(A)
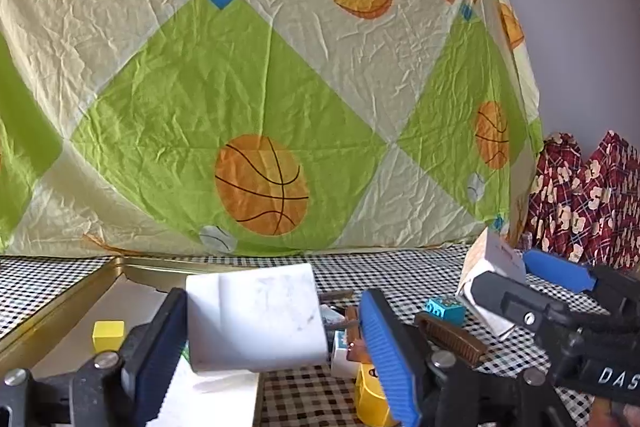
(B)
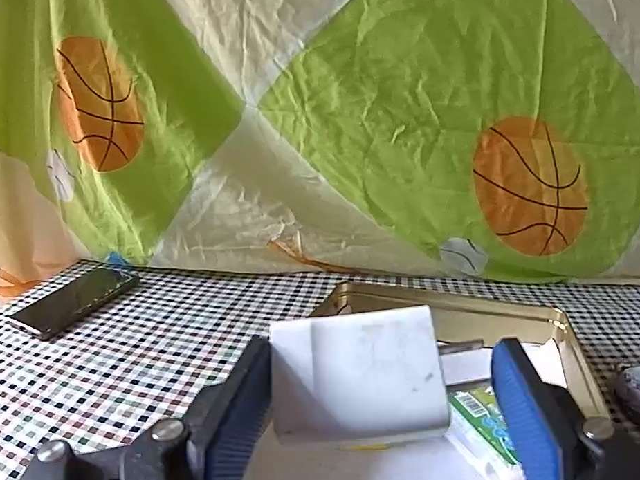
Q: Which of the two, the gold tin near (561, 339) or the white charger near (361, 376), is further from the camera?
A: gold tin
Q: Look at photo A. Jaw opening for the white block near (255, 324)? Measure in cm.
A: 4.5
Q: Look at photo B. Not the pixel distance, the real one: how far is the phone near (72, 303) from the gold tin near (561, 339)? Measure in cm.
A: 46.0
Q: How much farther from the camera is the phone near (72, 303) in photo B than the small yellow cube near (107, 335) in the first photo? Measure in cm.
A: 10.2
